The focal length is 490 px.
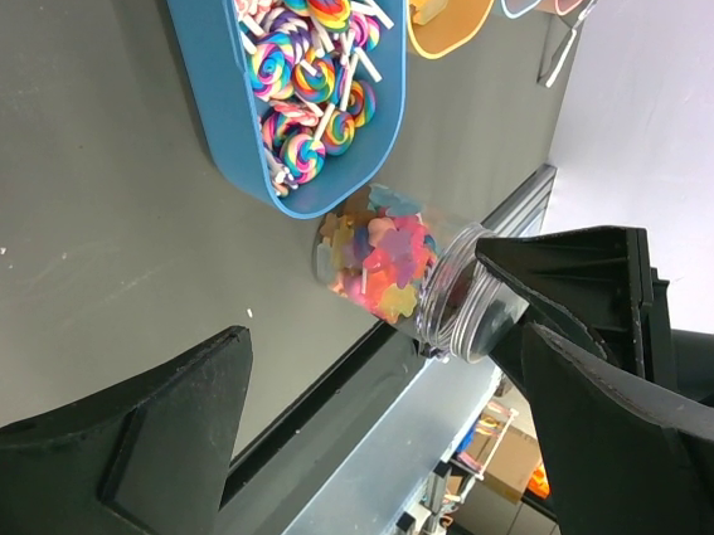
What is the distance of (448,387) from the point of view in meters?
0.770

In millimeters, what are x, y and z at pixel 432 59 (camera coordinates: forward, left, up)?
(351, -54, 149)

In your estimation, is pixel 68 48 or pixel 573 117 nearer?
pixel 68 48

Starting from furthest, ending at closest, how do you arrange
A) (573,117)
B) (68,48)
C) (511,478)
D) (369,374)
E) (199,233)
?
(511,478) > (573,117) > (369,374) > (199,233) > (68,48)

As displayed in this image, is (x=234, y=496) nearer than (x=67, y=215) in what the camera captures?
No

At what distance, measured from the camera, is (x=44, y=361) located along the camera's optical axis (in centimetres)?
20.8

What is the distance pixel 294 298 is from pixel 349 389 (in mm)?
169

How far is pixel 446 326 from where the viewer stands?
0.963 ft

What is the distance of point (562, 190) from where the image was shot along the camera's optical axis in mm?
787

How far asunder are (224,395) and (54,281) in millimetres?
114

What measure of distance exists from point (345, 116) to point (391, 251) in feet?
0.291

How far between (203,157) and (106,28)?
0.217ft

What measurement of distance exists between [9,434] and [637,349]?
220 millimetres

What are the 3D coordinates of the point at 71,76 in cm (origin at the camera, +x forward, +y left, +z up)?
(17.2, 9.8, 6.5)

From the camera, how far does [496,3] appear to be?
1.026 ft

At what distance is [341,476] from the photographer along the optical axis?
21.21 inches

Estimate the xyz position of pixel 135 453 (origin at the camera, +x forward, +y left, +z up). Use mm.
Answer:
(83, 37, -31)

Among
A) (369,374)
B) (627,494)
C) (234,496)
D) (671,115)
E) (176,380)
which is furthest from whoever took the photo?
(671,115)

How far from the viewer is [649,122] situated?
2.141ft

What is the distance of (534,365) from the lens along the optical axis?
0.132 meters

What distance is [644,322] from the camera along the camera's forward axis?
0.726ft

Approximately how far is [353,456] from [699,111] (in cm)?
60.9

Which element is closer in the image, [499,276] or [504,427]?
[499,276]
